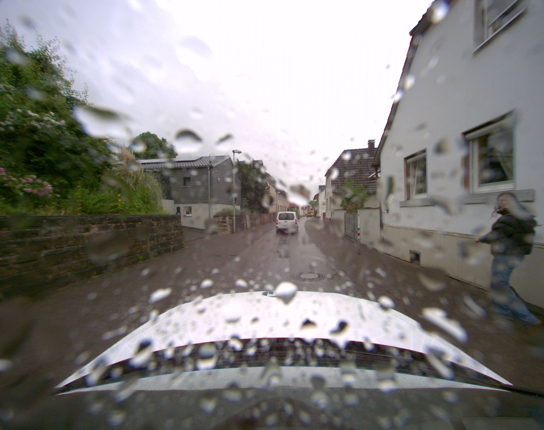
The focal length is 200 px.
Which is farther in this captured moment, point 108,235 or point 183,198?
point 183,198

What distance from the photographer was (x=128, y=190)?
26.1ft

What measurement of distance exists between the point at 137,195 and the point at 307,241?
27.9 ft

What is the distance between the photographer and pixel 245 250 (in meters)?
8.75

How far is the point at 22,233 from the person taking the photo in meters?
3.61

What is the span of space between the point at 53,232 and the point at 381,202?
894 cm

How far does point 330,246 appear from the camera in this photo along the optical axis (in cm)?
958

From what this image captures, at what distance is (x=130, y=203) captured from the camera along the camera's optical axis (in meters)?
7.00

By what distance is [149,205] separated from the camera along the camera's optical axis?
26.6 ft

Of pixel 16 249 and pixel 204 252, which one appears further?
pixel 204 252

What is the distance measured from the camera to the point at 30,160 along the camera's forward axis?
528 cm

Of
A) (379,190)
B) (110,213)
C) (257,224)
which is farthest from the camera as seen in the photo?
(257,224)

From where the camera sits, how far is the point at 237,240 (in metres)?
11.4

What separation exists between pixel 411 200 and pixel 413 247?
131 cm

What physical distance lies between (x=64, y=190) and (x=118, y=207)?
125 cm

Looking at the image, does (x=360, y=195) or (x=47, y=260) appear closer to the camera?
(x=47, y=260)

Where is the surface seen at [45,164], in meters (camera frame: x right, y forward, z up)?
(-5.85, 5.16, 1.24)

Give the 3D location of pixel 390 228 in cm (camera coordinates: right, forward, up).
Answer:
(386, 683, -49)

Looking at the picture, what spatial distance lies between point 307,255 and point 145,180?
766cm

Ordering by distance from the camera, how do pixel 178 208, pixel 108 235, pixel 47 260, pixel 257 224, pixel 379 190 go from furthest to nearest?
pixel 257 224, pixel 178 208, pixel 379 190, pixel 108 235, pixel 47 260

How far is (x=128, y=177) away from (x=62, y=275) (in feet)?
18.3

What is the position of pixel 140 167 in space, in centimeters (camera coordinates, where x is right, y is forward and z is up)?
(-628, 947, 214)

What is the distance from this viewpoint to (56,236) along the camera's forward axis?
13.5 ft
